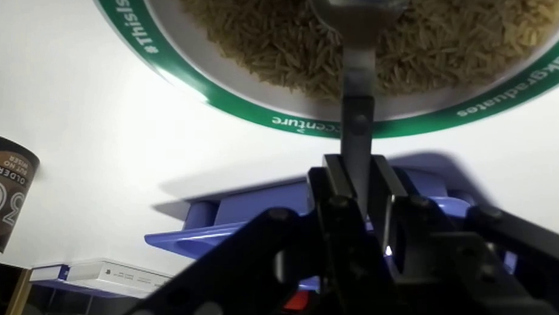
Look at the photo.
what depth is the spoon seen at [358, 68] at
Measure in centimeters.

15.0 cm

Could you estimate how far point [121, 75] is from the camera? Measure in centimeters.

25.5 cm

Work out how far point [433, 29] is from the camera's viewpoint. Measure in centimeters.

14.0 cm

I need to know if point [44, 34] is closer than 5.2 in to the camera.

no

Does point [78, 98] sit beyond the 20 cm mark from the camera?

yes

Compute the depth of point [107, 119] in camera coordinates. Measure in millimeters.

309 mm

